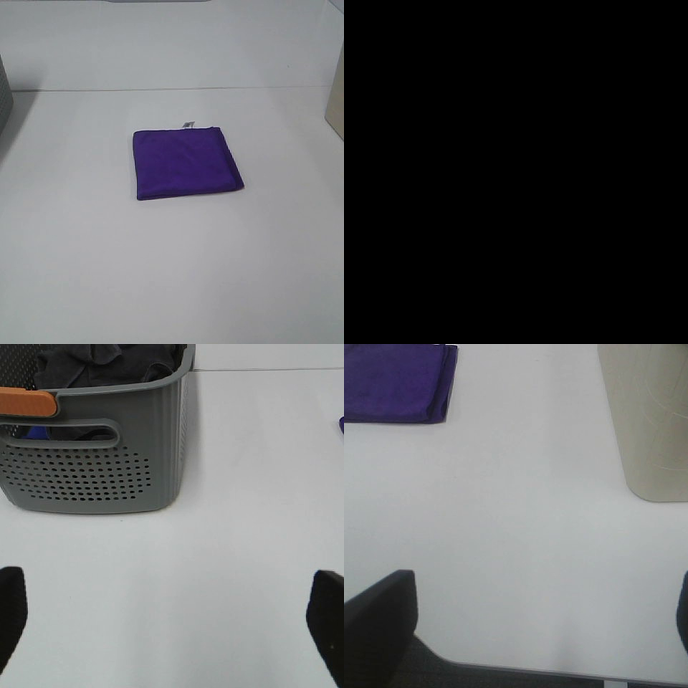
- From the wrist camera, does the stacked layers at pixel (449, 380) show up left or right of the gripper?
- Left, judging by the image.
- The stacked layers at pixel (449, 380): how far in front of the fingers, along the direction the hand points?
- The stacked layers at pixel (449, 380): 0.423 metres.
